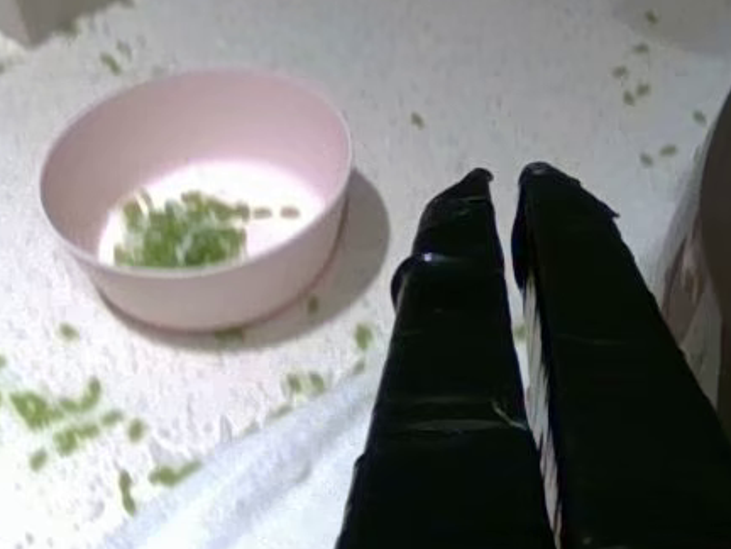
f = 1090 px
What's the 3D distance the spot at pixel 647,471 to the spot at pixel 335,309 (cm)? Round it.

~33 cm

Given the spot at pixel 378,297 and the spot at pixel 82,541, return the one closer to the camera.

the spot at pixel 82,541

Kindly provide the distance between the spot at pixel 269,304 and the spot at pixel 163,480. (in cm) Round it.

~7 cm

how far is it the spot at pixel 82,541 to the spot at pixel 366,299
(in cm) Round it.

~13 cm

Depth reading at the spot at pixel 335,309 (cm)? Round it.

~42 cm

